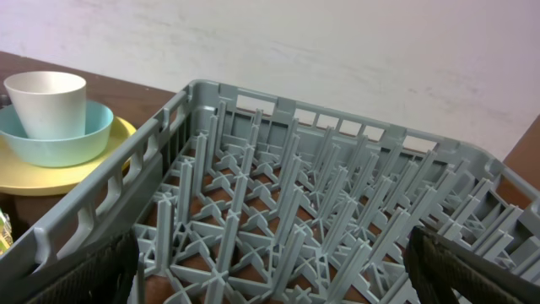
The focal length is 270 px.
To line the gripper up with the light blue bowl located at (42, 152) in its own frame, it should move 9.8 inches left and 2.2 inches down.
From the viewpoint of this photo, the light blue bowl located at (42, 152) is 11.8 inches away.
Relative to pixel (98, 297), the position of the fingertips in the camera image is higher.
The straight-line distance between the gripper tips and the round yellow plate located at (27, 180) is 13.1 inches.
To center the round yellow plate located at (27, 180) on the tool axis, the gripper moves 10.5 inches left and 3.2 inches down.
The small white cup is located 12.9 inches from the end effector's fingertips.
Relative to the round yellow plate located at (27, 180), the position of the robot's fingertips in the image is lower.
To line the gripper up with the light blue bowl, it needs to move 9.8 inches left.
